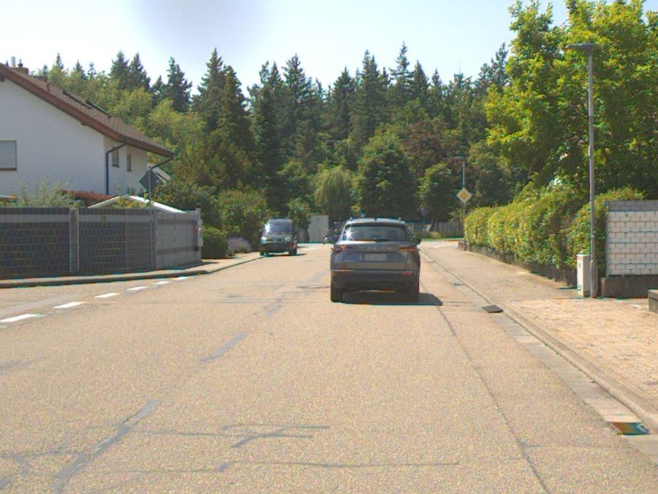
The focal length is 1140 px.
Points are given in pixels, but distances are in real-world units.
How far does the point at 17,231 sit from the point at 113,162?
21.6 meters

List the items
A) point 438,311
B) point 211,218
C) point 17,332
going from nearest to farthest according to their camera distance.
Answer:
point 17,332 < point 438,311 < point 211,218

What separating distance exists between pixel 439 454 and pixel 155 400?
3388mm

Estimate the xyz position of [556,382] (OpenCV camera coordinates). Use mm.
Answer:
(2189, 1247, 10953)

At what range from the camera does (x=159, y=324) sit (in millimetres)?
17564

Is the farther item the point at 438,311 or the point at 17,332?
the point at 438,311

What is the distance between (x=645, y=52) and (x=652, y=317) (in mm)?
10115

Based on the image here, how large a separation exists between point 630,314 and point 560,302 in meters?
3.41

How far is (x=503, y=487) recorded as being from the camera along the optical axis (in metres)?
6.54

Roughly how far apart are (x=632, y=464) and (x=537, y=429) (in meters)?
1.31

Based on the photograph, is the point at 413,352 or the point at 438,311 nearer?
the point at 413,352

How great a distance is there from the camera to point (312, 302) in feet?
72.5

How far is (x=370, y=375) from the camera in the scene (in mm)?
11435

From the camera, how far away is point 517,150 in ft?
87.3

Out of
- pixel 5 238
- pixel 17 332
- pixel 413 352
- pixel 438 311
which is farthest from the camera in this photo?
pixel 5 238

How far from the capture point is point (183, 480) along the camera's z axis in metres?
6.82

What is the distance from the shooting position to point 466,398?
1007 centimetres

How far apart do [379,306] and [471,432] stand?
12.7 m

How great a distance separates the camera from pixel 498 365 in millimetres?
12236

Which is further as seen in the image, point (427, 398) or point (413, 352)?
point (413, 352)

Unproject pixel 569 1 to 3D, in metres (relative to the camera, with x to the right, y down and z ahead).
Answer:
(6.02, -5.85, 28.21)

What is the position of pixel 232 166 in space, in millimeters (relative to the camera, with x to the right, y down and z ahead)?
(-6587, -5243, 78696)

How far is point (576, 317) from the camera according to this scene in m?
17.9
